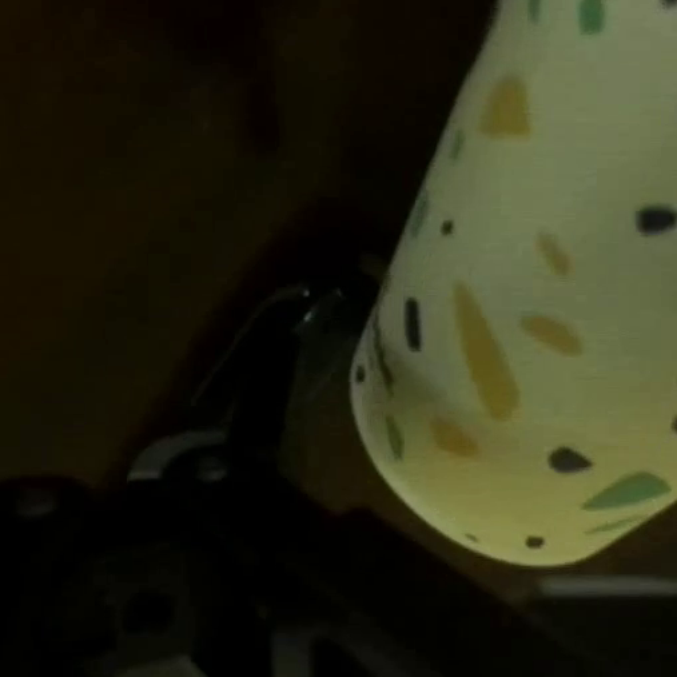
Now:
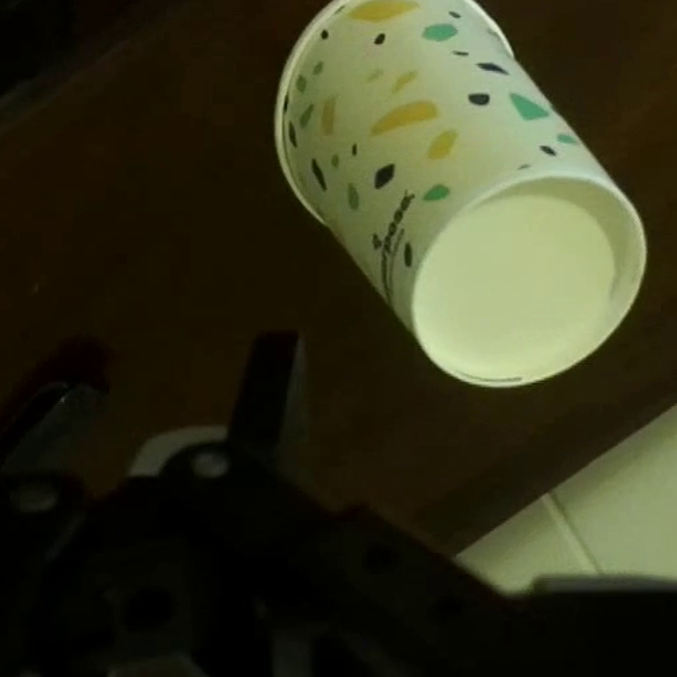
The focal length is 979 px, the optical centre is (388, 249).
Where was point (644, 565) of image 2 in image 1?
out of view
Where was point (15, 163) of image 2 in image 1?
out of view
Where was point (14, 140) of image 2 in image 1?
out of view
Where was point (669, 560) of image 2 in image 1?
out of view
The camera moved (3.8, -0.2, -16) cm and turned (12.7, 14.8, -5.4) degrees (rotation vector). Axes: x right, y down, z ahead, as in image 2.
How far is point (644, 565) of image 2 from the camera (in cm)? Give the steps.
In image 1: out of view, so can't triangulate
Depth by eye ≈ 41.1 cm
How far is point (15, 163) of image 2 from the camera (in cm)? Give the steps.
In image 1: out of view, so can't triangulate
Depth by eye ≈ 29.8 cm
